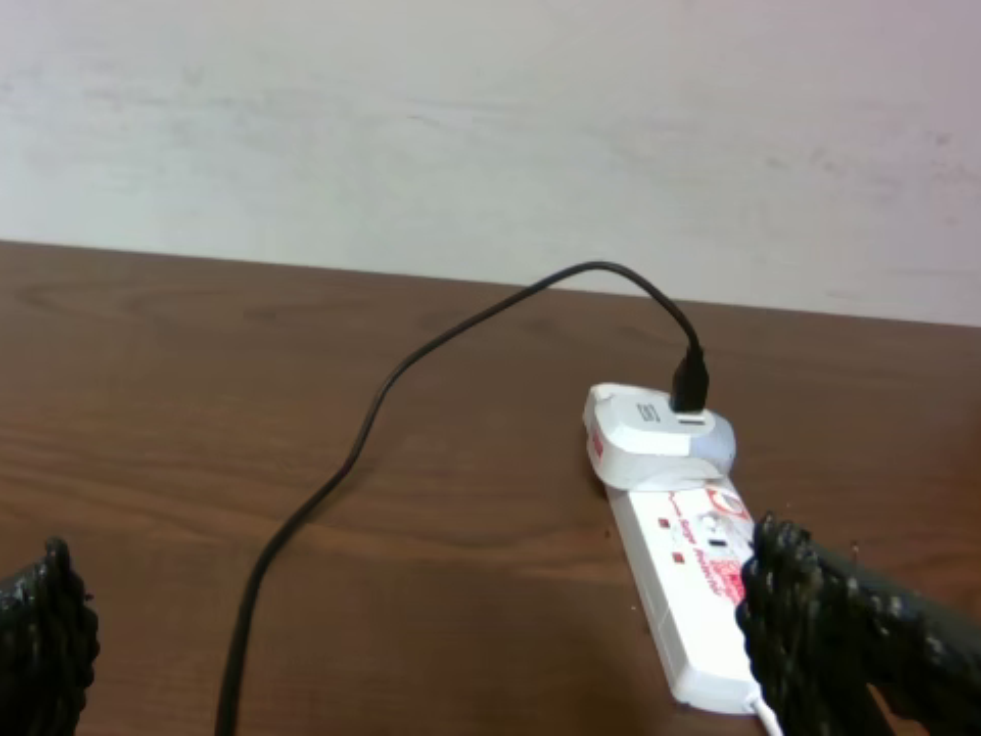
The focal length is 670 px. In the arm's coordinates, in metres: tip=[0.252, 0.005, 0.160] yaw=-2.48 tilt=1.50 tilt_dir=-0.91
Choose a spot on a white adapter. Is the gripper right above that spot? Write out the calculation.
White adapter: pixel (659, 450)
Spot straight below the gripper: below the image
Gap right in the image: about 0.132 m
Gap up in the image: about 0.201 m
Image right, in the arm's axes = (cos(yaw), sin(yaw)) = (cos(-2.48), sin(-2.48)) = (-0.789, -0.614)
Image up, in the arm's axes = (-sin(yaw), cos(yaw)) = (0.614, -0.789)
Move = gap right * image right + gap up * image up = 0.132 * (-0.789, -0.614) + 0.201 * (0.614, -0.789) = (0.019, -0.240) m
New position = tip + move = (0.252, 0.005) + (0.019, -0.240) = (0.271, -0.235) m
Distance to move = sqrt(0.019^2 + (-0.240)^2) = 0.241 m
Lined up (within 0.02 m)? 0.241 >= 0.02, so no
